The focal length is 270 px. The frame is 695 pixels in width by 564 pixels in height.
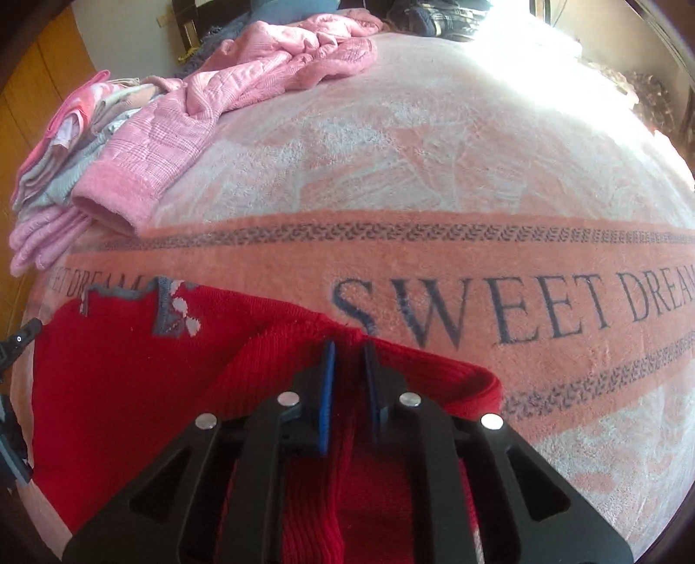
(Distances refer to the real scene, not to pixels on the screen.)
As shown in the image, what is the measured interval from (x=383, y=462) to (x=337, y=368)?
4.7 centimetres

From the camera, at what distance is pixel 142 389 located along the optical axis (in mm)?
123

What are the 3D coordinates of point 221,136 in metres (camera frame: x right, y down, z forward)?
(-0.167, -0.193, 0.279)

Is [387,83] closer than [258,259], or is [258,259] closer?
[258,259]

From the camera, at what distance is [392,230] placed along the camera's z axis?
164 millimetres

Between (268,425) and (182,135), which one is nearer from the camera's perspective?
(268,425)

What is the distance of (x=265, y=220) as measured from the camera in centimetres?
18.4

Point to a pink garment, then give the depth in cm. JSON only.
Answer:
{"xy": [261, 74], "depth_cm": 31.9}

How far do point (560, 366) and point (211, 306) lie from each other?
0.667 feet

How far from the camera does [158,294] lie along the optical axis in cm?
14.8

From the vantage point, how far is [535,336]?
0.117 metres

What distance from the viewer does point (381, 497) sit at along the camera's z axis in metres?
0.084

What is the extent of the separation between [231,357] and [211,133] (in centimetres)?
27.6

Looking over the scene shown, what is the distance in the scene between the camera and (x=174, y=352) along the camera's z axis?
13.3 cm

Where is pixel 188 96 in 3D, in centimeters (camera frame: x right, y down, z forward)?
(-20.7, -24.1, 23.0)

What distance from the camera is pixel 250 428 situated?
64mm

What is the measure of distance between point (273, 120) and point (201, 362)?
285mm

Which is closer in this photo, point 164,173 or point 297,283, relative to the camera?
point 297,283
